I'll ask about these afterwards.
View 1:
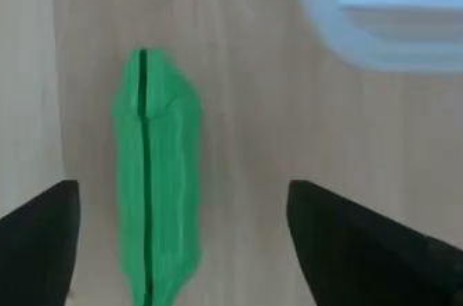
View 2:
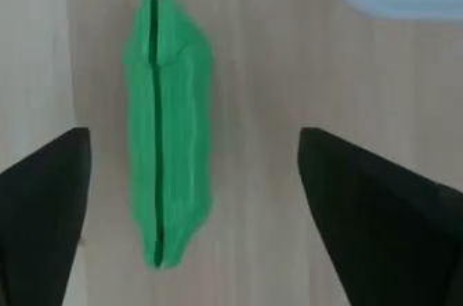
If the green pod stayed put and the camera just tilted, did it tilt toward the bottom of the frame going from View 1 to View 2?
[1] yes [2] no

1

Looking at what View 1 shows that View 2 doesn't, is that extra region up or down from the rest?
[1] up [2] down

1

